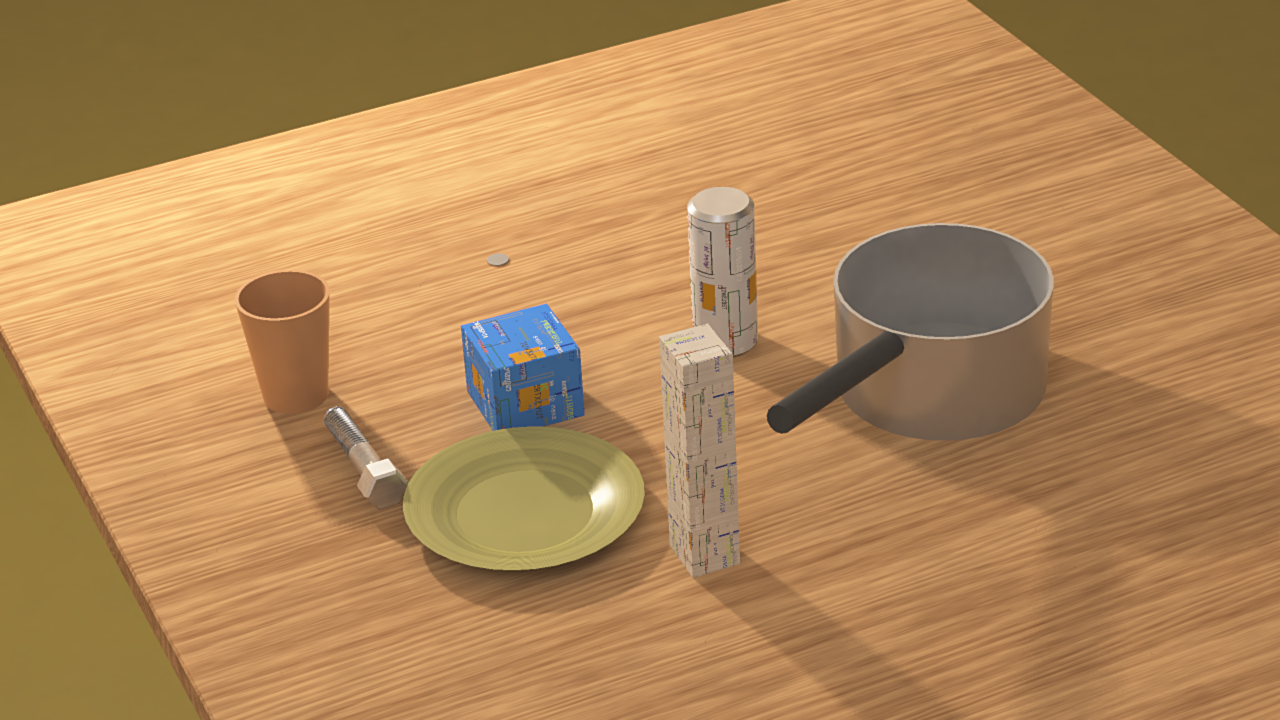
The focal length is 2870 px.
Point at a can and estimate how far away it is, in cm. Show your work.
Position in the image: (724, 265)
Edge pixels: (690, 273), (755, 271)
Span in the image = √((755 − 690)² + (273 − 271)²) = 65 px
True span ≈ 5.2 cm
Distance from the camera = focal length × true span / span in the image = 2870 × 5.2 / 65 = 229.6 cm
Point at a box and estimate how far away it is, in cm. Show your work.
Position in the image: (700, 449)
Edge pixels: (665, 452), (735, 449)
Span in the image = √((735 − 665)² + (452 − 449)²) = 70 px
True span ≈ 5.2 cm
Distance from the camera = focal length × true span / span in the image = 2870 × 5.2 / 70 = 213.2 cm
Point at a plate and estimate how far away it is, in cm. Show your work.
Position in the image: (523, 498)
Edge pixels: (403, 508), (643, 488)
Span in the image = √((643 − 403)² + (508 − 488)²) = 241 px
True span ≈ 18.0 cm
Distance from the camera = focal length × true span / span in the image = 2870 × 18.0 / 241 = 214.4 cm
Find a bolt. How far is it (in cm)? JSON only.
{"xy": [371, 468], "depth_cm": 216.6}
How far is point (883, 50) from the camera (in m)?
2.756
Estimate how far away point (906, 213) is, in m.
2.501
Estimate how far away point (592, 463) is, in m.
2.192
